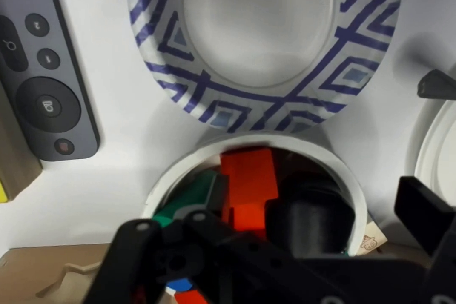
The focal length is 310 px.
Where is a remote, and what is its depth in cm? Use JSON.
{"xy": [23, 28], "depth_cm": 18.4}
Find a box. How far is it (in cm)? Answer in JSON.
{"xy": [10, 166], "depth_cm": 19.4}
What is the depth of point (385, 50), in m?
0.188
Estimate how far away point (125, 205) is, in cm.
25.7
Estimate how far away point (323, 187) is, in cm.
18.7
